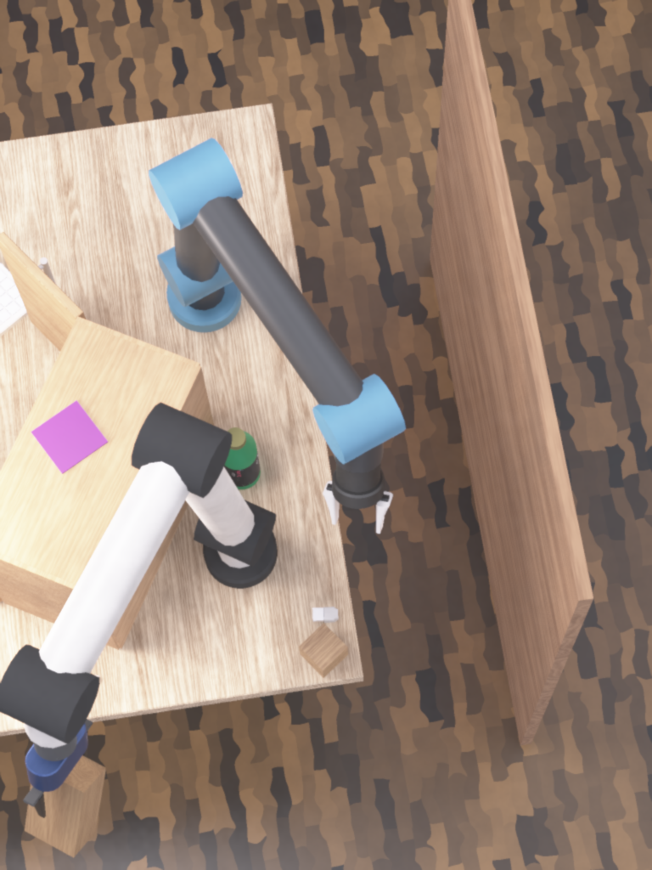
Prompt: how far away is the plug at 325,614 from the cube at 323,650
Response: ~0.2 feet

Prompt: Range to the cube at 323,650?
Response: ~8.9 feet

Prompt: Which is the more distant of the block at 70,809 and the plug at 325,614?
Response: The plug

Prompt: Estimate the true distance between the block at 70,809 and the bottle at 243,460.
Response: ~2.1 feet

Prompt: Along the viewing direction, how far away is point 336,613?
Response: ~9.1 feet

